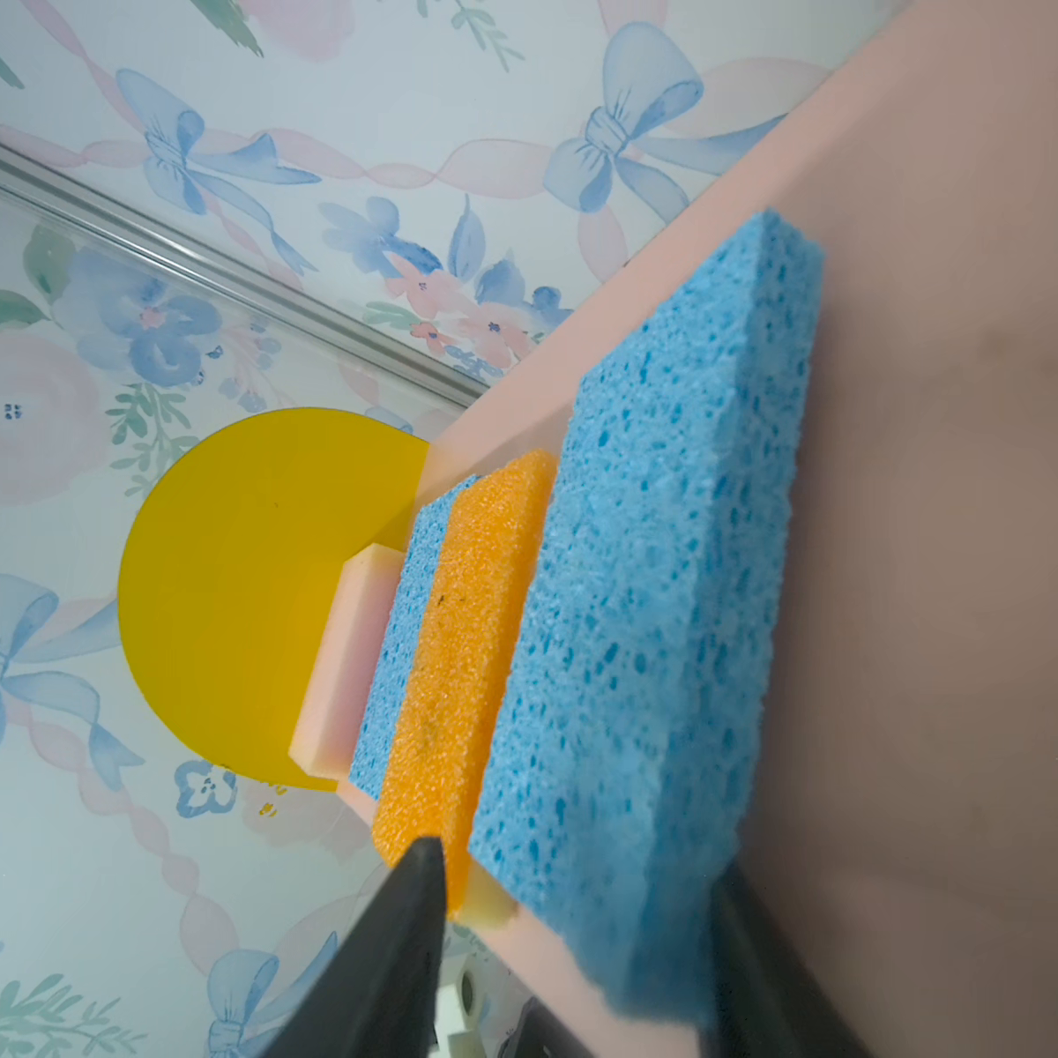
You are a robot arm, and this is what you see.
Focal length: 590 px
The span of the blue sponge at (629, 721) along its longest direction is 11.2 centimetres.
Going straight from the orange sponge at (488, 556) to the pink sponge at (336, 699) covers 13.8 centimetres.
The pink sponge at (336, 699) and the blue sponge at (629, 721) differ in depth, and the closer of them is the blue sponge.
